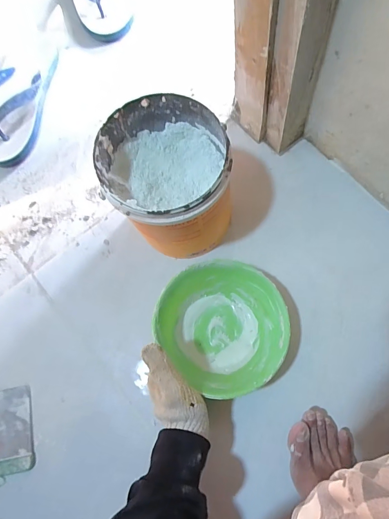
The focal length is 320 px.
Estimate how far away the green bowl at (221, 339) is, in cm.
42.9
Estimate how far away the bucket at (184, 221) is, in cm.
43.7
